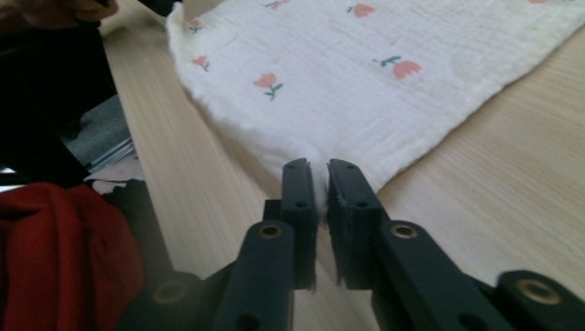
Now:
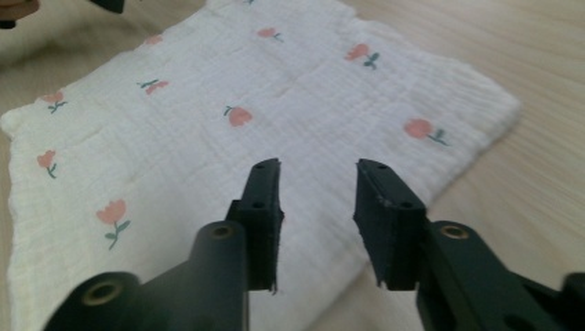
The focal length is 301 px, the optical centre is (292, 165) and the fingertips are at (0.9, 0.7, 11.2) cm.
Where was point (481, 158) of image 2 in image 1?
out of view
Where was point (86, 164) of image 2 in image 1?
[232, 59]
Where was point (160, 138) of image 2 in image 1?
[294, 33]
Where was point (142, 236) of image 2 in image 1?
[295, 91]
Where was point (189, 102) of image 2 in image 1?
[313, 9]
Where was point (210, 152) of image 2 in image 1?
[342, 34]
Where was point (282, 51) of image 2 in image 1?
out of view
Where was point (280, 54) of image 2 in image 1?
out of view
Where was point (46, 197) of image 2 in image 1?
[208, 81]
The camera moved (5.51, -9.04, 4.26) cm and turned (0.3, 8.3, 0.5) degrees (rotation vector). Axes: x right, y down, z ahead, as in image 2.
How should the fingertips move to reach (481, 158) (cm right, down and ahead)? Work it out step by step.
Same point in image 1: out of view, so can't triangulate
Depth by eye ≈ 15.8 cm
Right of the camera = (x − centre x) × depth / focal length = (481 − 292) × 15.8 / 301 = 9.9 cm
Down from the camera = (y − centre y) × depth / focal length = (158 − 165) × 15.8 / 301 = -0.4 cm
Offset = (right, down, depth) − fingertips = (9.9, -0.4, 15.8) − (0.9, 0.7, 11.2) = (9.0, -1.1, 4.6) cm
If I closed now, would that point be between the fingertips? no
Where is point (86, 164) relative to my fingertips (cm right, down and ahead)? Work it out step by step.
Same point in image 1: (232, 59)
Lens distortion: small
With the camera's turn undone = (232, 59) rotated by (-0.3, -8.3, -0.5) degrees = (184, 57)
Parallax in y = 57 − 164 = -107 px
Pixels from centre = 57 − 165 = -108 px
Depth = (focal length × move down − pixels from centre × move ahead) / parallax = (301 × (-9.04) − (-108) × 4.26) / (-107) = (-2721.04 − (-460.08)) / (-107) = -2260.96 / (-107) = 21.1 cm
Right of the camera ≈ -14.6 cm
Down from the camera ≈ 0.0 cm
Offset = (right, down, depth) − fingertips = (-14.6, 0.0, 21.1) − (0.9, 0.7, 11.2) = (-15.5, -0.7, 9.9) cm
If I closed now, would that point be between the fingertips? no
